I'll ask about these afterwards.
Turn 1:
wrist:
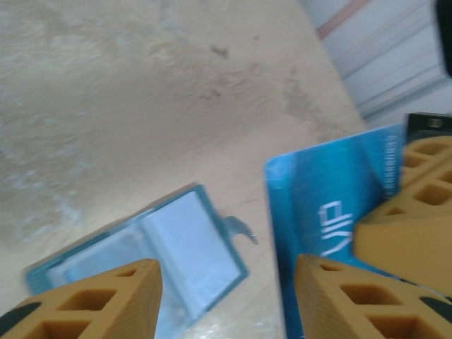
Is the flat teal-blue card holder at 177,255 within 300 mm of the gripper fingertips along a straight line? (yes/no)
yes
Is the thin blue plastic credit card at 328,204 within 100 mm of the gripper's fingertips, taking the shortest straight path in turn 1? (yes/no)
yes
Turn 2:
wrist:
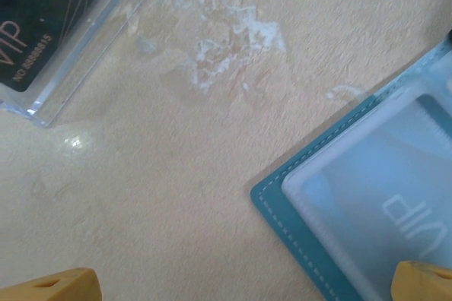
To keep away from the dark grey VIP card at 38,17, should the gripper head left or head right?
right
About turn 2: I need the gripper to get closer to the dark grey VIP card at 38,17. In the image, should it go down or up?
up
